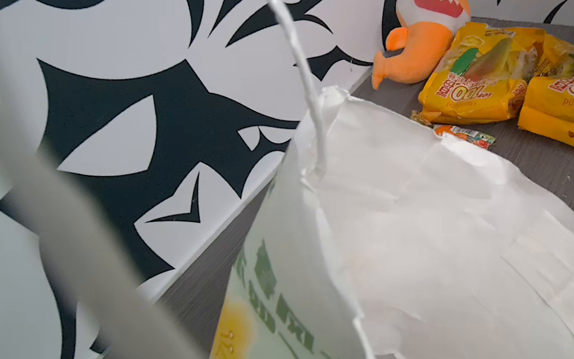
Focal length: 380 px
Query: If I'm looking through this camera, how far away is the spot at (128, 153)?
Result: Around 20.0 inches.
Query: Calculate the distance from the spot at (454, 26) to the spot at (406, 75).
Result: Around 4.3 inches, point to point.
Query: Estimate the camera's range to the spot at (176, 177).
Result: Estimated at 21.5 inches.
